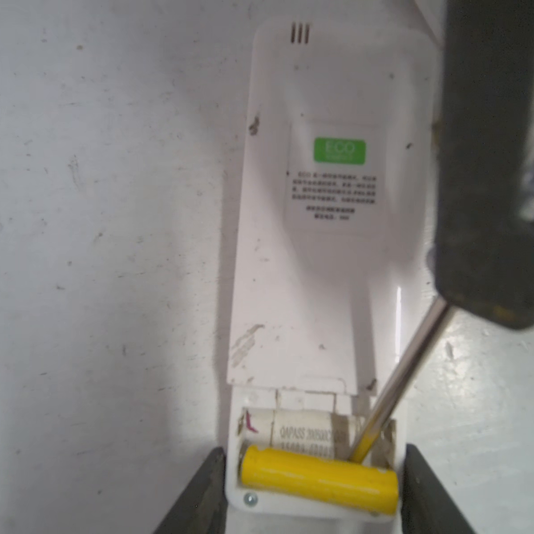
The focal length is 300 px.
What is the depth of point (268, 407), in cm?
8.8
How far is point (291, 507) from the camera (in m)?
0.086
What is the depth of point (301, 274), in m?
0.089
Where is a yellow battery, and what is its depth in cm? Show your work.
Position in the image: (329, 481)
Endpoints: (241, 463), (398, 494)
Size in pixels = sqrt((398 - 241)**2 + (494 - 463)**2) = 160 px
Real size ~ 4.3 cm
Depth = focal length * real size / size in pixels = 300 * 4.3 / 160 = 8.1 cm
